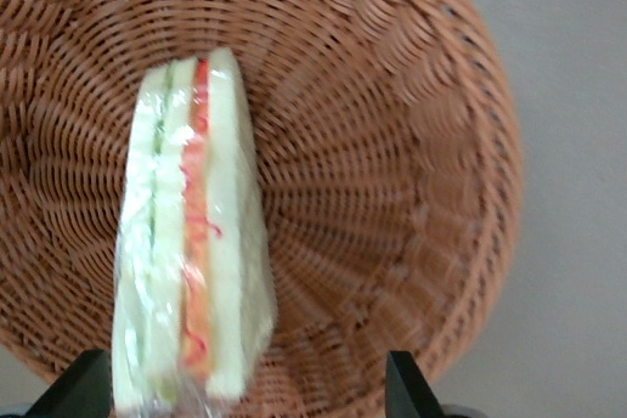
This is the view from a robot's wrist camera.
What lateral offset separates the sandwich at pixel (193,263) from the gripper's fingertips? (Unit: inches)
1 inch to the left
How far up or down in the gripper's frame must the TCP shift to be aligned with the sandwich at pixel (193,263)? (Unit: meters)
0.03 meters up
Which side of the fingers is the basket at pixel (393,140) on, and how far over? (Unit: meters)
0.07 meters to the right
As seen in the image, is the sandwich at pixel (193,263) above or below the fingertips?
Above
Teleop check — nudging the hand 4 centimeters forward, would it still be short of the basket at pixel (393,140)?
Yes
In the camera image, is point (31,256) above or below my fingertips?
Above
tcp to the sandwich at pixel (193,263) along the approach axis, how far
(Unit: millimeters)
About 21 millimeters
